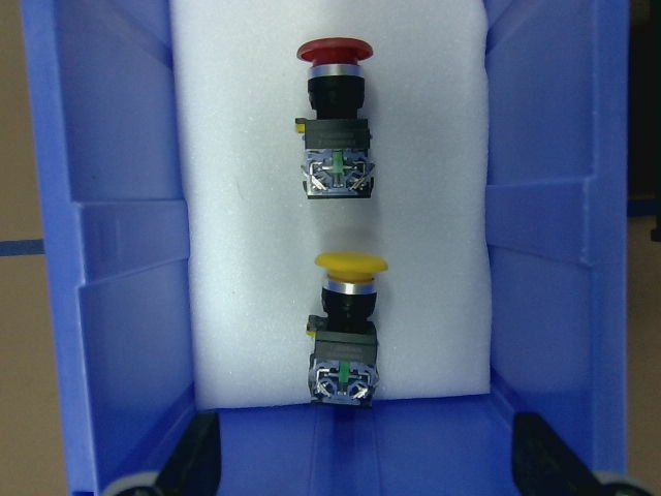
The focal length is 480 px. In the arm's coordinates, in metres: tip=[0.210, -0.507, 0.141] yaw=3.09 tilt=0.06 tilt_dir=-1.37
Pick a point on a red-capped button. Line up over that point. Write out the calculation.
Red-capped button: pixel (326, 51)
Spot straight below the gripper: (361, 353)
Error right in the picture: about -0.015 m
Error up in the picture: about 0.150 m
Picture right, in the arm's axes = (cos(yaw), sin(yaw)) = (cos(3.09), sin(3.09)) = (-0.999, 0.052)
Picture up, in the arm's axes = (-sin(yaw), cos(yaw)) = (-0.052, -0.999)
Move = error right * picture right + error up * picture up = -0.015 * (-0.999, 0.052) + 0.150 * (-0.052, -0.999) = (0.007, -0.151) m
Target = tip + move = (0.210, -0.507) + (0.007, -0.151) = (0.217, -0.658) m
Length of the move = sqrt(0.007^2 + (-0.151)^2) = 0.151 m
Lined up before moving (within 0.02 m)? 0.151 >= 0.02, so no
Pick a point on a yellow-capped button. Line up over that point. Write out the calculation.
Yellow-capped button: pixel (345, 266)
Spot straight below the gripper: (361, 353)
Error right in the picture: about -0.007 m
Error up in the picture: about 0.045 m
Picture right, in the arm's axes = (cos(yaw), sin(yaw)) = (cos(3.09), sin(3.09)) = (-0.999, 0.052)
Picture up, in the arm's axes = (-sin(yaw), cos(yaw)) = (-0.052, -0.999)
Move = error right * picture right + error up * picture up = -0.007 * (-0.999, 0.052) + 0.045 * (-0.052, -0.999) = (0.005, -0.045) m
Target = tip + move = (0.210, -0.507) + (0.005, -0.045) = (0.215, -0.552) m
Length of the move = sqrt(0.005^2 + (-0.045)^2) = 0.045 m
Lined up before moving (within 0.02 m)? 0.045 >= 0.02, so no
